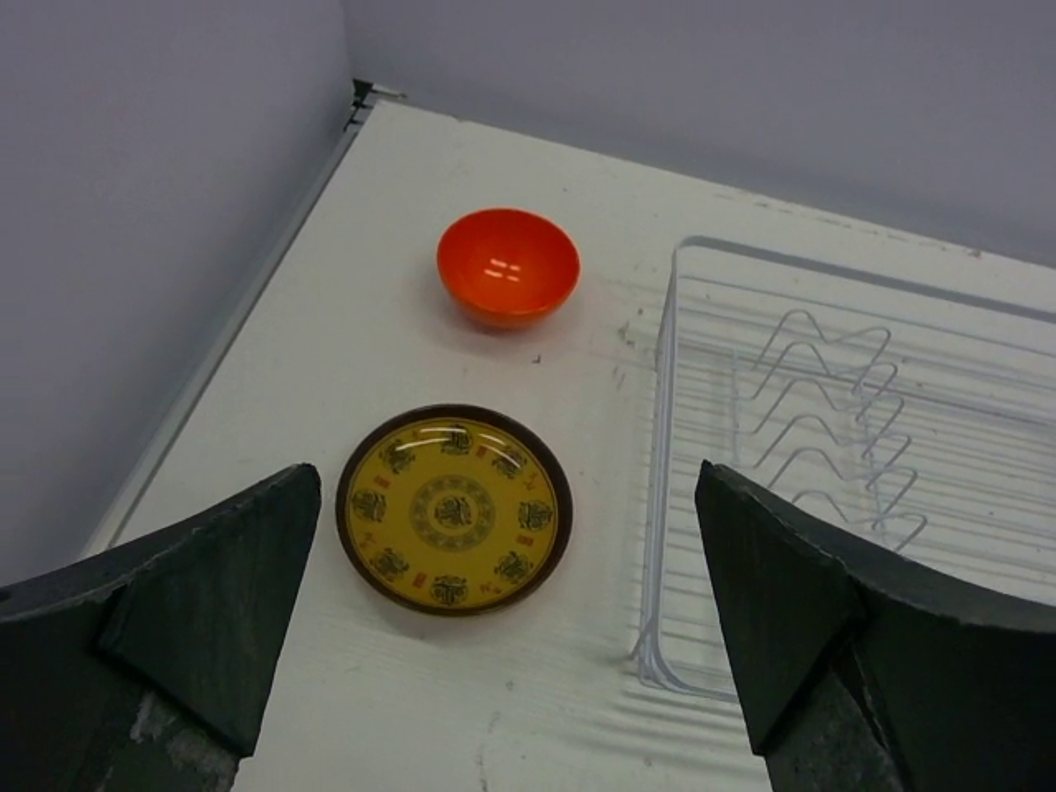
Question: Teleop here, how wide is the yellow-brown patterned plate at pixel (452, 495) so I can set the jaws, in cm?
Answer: Roughly 15.2 centimeters.

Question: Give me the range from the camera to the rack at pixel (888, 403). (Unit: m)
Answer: Roughly 0.549 meters.

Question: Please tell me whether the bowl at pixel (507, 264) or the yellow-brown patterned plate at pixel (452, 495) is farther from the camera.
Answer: The bowl.

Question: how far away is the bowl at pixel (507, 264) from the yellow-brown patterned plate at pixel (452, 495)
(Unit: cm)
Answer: Roughly 21.1 centimeters.

